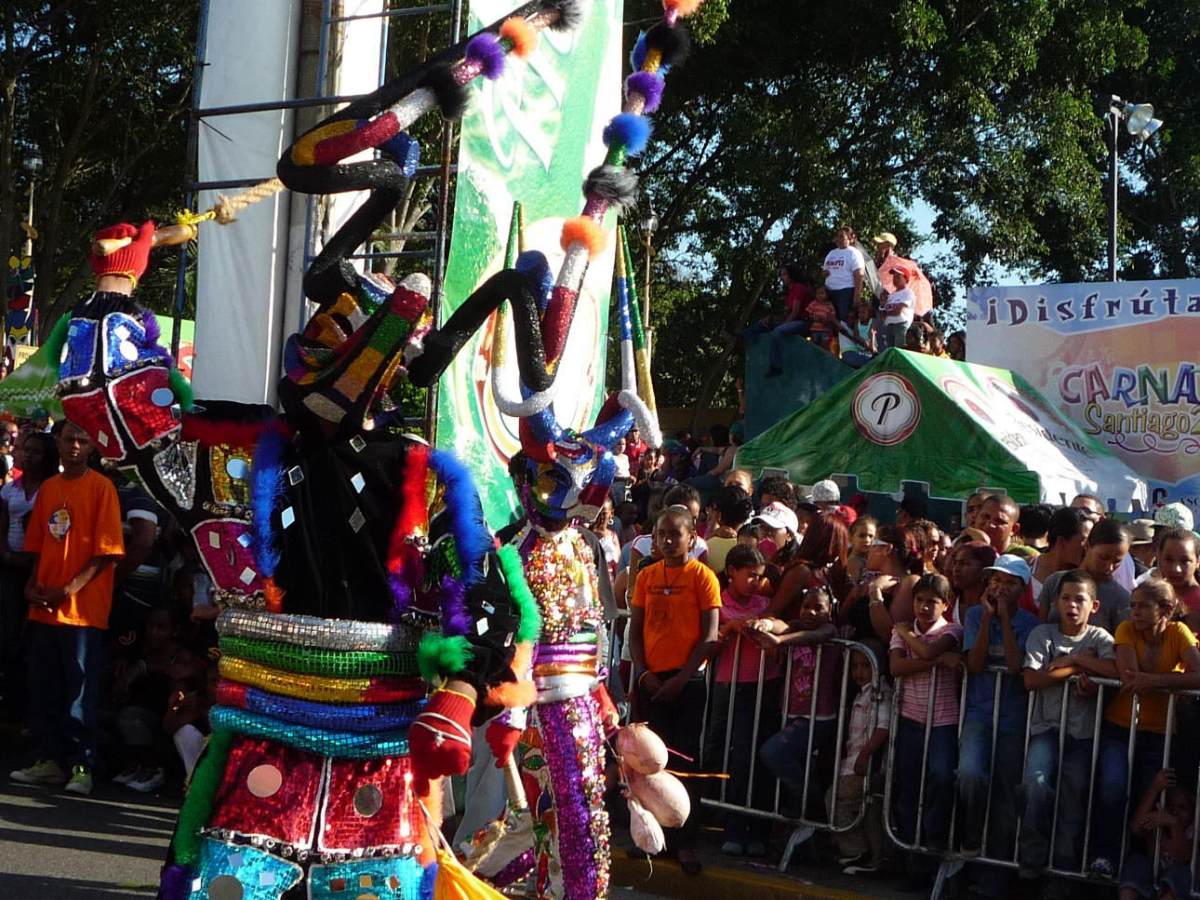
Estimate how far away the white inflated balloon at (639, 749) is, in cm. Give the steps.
Edge pixels: (616, 749), (667, 749)
Physical size: about 17.5 cm
Size in pixels = 667 - 616 = 51 px
Focal length: about 1500 px
Distance = focal length * physical size / size in pixels = 1500 * 17.5 / 51 = 514.7 cm
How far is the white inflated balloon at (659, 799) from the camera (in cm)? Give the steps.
Edge pixels: (632, 775), (682, 827)
Physical size: about 24.7 cm
Size in pixels = sqrt((682 - 632)^2 + (827 - 775)^2) = 72 px
Distance = focal length * physical size / size in pixels = 1500 * 24.7 / 72 = 514.6 cm
